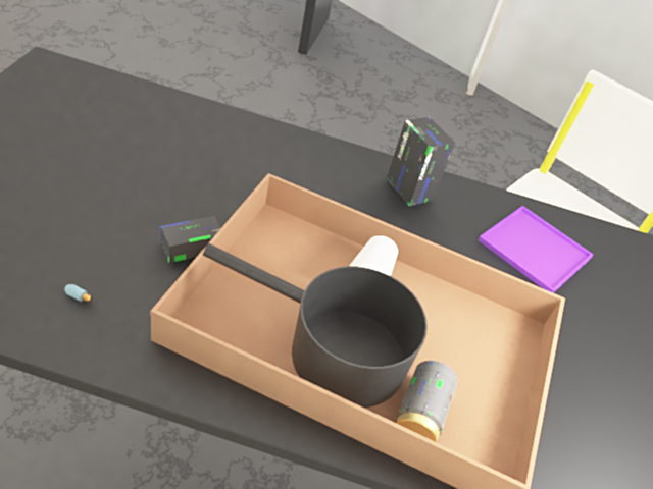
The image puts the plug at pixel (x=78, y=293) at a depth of 104.2cm.
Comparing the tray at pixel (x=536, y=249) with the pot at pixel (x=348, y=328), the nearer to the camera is the pot.
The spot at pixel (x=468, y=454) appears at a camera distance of 98.2cm.
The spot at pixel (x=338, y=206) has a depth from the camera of 122.8cm.
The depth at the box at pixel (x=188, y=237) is 113.6cm.
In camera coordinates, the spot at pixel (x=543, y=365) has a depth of 107.9cm.
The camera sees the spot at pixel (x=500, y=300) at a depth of 121.3cm.
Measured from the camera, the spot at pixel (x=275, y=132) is 148.2cm away.
